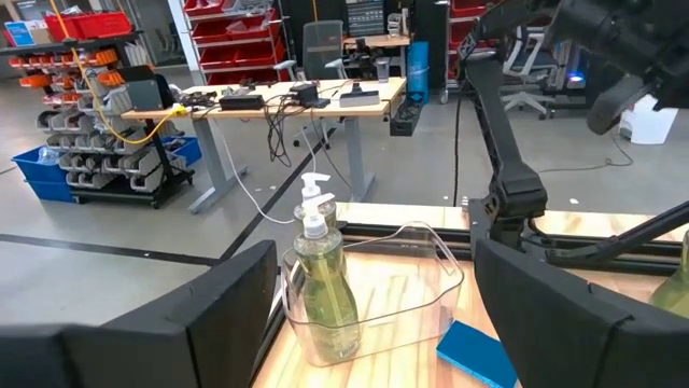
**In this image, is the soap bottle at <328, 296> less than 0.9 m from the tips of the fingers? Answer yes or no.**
Yes.

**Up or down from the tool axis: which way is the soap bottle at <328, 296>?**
Down.

